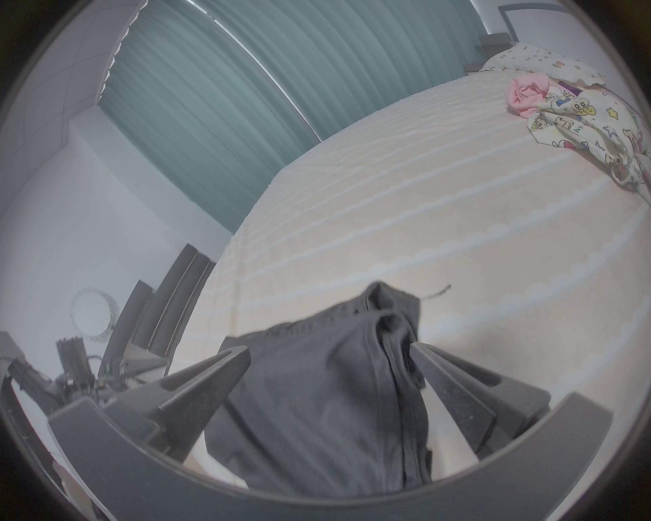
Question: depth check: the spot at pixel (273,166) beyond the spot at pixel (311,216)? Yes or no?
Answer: yes

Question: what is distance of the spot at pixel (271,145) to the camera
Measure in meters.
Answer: around 1.33 m

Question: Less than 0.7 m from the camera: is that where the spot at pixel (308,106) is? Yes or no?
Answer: no

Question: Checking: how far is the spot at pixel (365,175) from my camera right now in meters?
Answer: around 0.36 m

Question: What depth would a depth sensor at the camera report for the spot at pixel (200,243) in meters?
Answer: around 1.80 m

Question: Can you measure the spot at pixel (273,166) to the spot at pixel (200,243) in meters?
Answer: around 1.24 m

